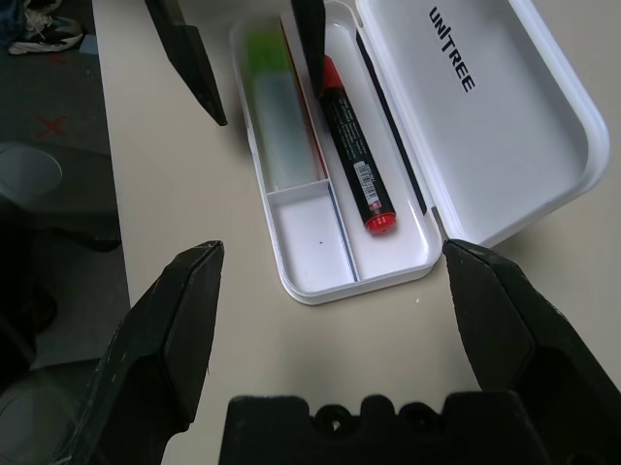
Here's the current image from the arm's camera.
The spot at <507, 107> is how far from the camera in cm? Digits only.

16.2

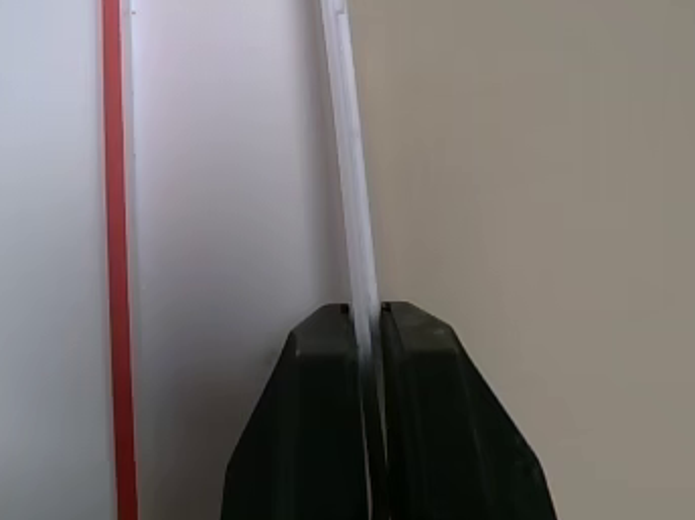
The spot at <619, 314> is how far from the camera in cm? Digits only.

12.3

